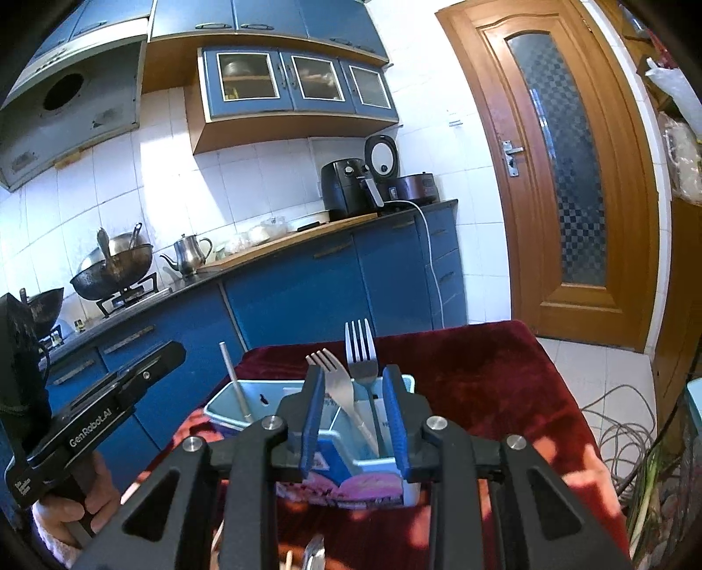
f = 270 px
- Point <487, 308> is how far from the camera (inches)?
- Around 57.0 in
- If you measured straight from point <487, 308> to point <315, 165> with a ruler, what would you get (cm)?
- Around 127.8 cm
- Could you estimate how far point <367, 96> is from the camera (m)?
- Around 1.121 m
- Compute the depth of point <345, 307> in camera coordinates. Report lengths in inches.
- Around 35.9 in
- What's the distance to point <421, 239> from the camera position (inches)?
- Around 46.0 in
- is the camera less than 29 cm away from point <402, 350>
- No
